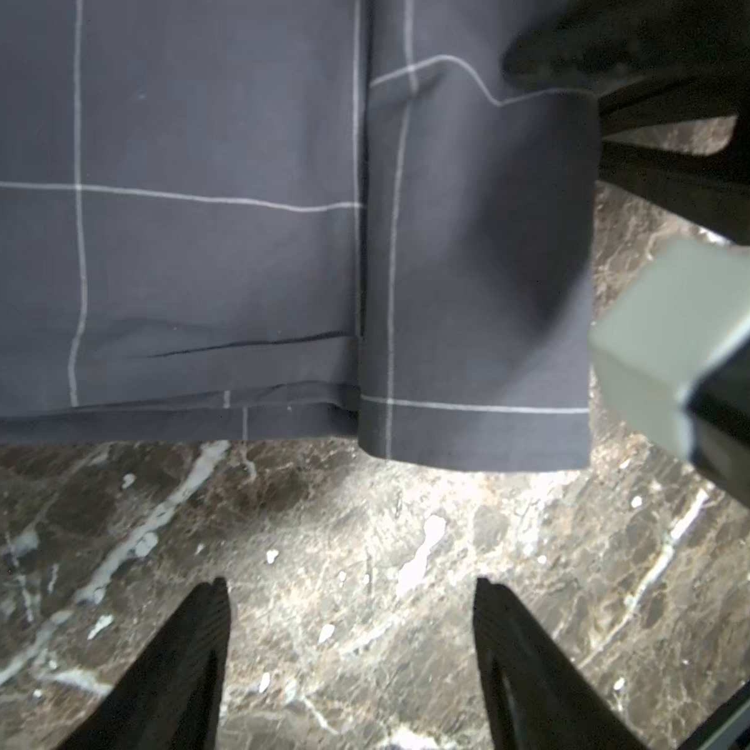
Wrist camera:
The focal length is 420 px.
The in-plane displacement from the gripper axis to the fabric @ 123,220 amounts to 6.4 cm left and 7.0 cm up.
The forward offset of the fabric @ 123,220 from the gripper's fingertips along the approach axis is 5.5 cm.
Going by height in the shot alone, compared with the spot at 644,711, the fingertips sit higher.
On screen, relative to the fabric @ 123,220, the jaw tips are lower.
